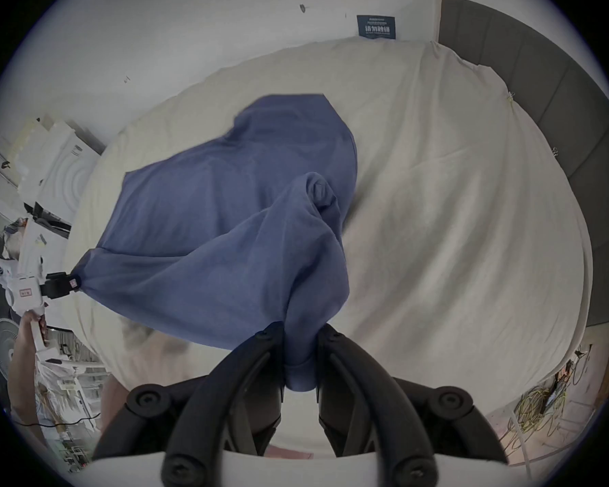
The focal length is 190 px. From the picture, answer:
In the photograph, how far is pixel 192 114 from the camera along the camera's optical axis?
427 mm

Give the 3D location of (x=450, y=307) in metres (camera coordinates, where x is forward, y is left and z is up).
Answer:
(0.175, -0.168, -0.074)

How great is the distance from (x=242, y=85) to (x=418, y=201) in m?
0.561

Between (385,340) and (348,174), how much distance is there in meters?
0.209

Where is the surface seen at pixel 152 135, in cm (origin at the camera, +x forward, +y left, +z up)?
(46.8, 53.0, 37.5)

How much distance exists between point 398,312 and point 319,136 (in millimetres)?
269

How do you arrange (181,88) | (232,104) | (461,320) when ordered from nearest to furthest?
(461,320), (232,104), (181,88)

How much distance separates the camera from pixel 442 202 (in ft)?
0.686

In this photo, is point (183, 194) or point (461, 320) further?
point (183, 194)

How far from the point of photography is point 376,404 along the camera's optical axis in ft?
0.138

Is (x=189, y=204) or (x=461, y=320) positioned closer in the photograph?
(x=461, y=320)

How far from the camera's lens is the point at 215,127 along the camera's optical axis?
1.182ft

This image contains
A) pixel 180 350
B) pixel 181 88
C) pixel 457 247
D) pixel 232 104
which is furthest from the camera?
pixel 181 88

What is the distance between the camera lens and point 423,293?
7.43 inches

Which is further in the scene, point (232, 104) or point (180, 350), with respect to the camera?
point (232, 104)

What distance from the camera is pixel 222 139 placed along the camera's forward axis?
0.310 meters

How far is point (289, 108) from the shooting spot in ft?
0.931

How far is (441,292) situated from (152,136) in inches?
33.65

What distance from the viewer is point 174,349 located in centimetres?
23.0

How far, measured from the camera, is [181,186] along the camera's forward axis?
0.310 meters

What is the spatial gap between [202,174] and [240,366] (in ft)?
1.087

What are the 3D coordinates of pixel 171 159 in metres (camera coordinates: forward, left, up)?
(0.355, 0.311, 0.195)

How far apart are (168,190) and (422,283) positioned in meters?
0.451
